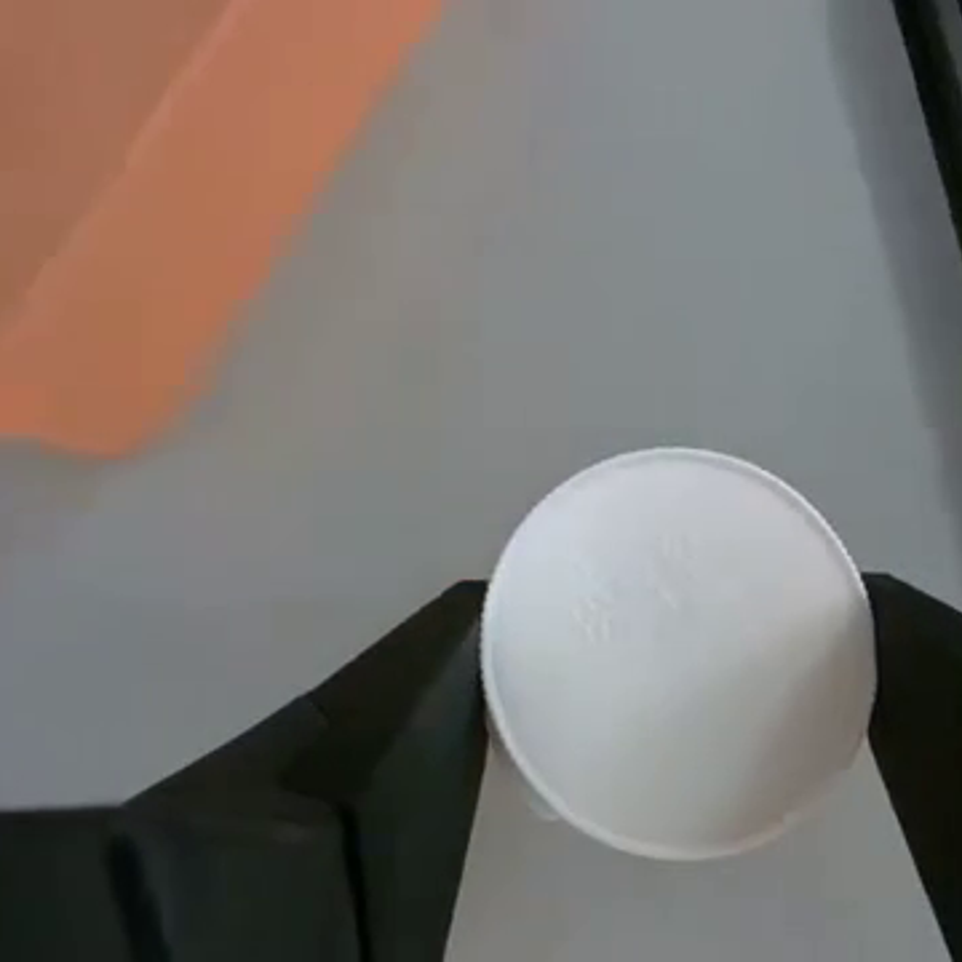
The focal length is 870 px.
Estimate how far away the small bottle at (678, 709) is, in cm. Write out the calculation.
Real size ~ 4.3 cm
Edges: (678, 447), (678, 859)
Size in pixels = 859 - 447 = 412 px
Depth = focal length * real size / size in pixels = 870 * 4.3 / 412 = 9.1 cm
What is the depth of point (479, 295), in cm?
19.0
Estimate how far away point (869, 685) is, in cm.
9.2
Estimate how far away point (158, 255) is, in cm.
17.8
